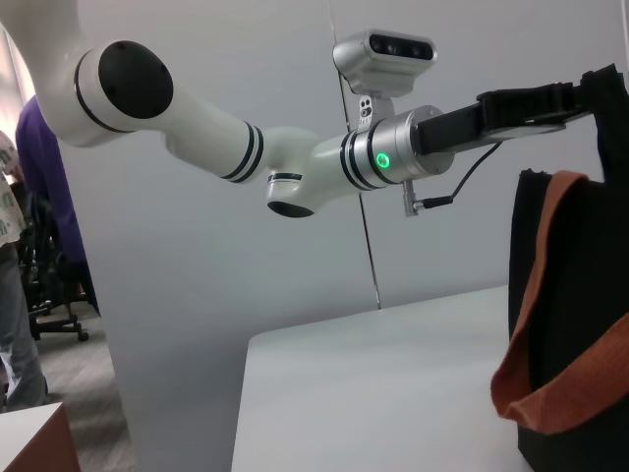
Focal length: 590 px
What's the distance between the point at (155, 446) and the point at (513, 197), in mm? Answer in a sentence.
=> The real-world distance between the point at (155, 446) and the point at (513, 197) is approximately 650 mm.
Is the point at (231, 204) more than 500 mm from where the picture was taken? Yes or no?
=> Yes.
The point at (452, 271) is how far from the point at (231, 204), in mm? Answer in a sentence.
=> The 3D distance between the point at (231, 204) and the point at (452, 271) comes to 341 mm.
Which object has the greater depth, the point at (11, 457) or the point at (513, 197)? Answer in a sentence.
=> Between the point at (513, 197) and the point at (11, 457), the one that lies farther from the camera is the point at (11, 457).
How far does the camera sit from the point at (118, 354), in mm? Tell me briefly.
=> The point at (118, 354) is at a depth of 884 mm.
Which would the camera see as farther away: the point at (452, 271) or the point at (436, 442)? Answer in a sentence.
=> Depth comparison of the point at (452, 271) and the point at (436, 442): the farther is the point at (452, 271).
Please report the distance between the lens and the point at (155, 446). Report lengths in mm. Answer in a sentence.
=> The estimated depth of the point at (155, 446) from the camera is 905 mm.
